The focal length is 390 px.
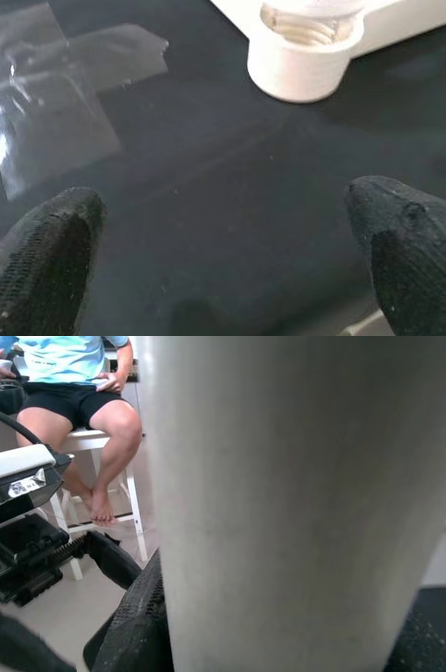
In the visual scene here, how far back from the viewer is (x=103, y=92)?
253 millimetres

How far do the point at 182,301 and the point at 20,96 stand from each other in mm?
177

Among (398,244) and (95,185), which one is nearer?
(398,244)

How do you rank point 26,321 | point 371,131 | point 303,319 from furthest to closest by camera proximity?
point 371,131
point 303,319
point 26,321

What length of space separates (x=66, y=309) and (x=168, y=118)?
18.1cm

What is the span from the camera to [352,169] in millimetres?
228

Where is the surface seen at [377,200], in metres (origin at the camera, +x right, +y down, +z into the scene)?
(0.034, 0.007, 0.086)

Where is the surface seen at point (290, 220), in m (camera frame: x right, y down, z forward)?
(0.036, 0.029, 0.208)

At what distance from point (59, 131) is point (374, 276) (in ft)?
0.682

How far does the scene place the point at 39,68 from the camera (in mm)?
264

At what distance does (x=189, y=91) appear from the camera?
25.6 centimetres

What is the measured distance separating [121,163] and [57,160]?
40 millimetres

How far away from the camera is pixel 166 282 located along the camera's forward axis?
7.30 inches

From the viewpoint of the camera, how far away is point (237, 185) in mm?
219

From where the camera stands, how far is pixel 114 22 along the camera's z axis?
0.967 feet

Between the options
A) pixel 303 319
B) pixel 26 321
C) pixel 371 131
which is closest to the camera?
pixel 26 321

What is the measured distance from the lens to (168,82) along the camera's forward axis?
260 millimetres

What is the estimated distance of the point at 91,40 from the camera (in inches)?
11.09

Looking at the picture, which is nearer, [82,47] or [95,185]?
[95,185]

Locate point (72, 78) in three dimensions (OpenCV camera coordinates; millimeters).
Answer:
(-106, -62, 259)

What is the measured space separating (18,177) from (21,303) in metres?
0.179

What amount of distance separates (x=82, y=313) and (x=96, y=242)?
0.052 ft

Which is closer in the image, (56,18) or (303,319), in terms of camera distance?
(303,319)
